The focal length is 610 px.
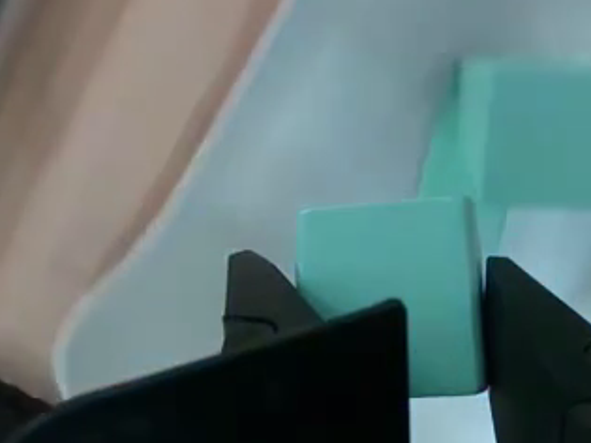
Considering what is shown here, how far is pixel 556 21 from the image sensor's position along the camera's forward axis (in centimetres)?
18.0

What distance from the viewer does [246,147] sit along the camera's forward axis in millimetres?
214

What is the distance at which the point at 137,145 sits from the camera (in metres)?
0.22

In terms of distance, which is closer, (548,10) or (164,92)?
(548,10)

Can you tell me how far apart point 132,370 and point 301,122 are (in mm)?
114

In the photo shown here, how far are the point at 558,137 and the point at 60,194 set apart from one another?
6.73 inches

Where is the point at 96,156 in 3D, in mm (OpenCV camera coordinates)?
(-67, -23, 227)

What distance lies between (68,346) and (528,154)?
18.3 cm

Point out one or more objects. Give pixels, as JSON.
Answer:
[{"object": "teal block", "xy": [378, 265]}]

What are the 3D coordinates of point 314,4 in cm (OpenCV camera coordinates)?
(0.6, -7.0, 19.6)

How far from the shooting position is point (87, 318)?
244 mm

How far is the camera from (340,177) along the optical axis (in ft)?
0.69

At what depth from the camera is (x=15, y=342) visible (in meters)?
0.25

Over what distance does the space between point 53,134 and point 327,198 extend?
0.10 m

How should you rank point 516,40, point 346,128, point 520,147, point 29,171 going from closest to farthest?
point 520,147
point 516,40
point 346,128
point 29,171

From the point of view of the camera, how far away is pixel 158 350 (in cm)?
24.2

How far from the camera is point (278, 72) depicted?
205 millimetres
